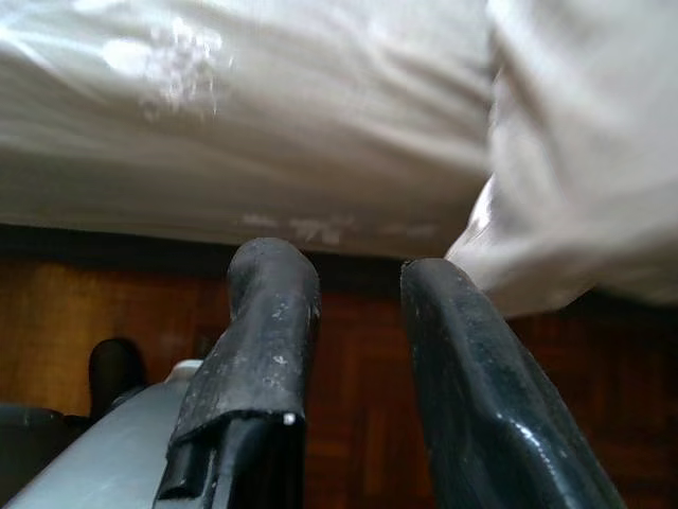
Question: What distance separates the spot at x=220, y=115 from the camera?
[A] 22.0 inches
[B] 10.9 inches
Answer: B

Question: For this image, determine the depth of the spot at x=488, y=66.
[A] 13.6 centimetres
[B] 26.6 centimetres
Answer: B

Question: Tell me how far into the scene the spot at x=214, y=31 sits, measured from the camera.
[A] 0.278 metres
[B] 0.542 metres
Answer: A

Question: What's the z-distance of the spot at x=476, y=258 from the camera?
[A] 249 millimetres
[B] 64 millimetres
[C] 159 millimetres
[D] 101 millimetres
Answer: A

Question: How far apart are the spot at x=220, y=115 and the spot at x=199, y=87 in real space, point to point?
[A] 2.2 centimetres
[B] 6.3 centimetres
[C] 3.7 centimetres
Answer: A

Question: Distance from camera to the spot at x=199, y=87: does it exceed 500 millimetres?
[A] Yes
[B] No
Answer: B

